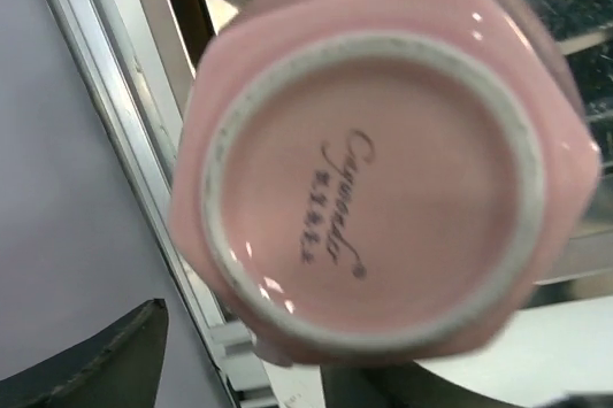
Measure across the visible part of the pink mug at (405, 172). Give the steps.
True size ≈ 6.0 cm
Opposite edges: (176, 172), (598, 172)
Size in the image = 598 − 176 = 422 px
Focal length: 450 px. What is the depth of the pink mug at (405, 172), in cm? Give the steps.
Distance = focal length × true size ÷ size in the image = 450 × 6.0 ÷ 422 = 6.4 cm
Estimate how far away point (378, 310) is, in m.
0.071
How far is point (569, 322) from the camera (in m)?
0.179
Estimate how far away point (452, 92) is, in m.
0.059
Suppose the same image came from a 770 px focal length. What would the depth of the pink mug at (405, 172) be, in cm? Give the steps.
Distance = focal length × true size ÷ size in the image = 770 × 6.0 ÷ 422 = 10.9 cm
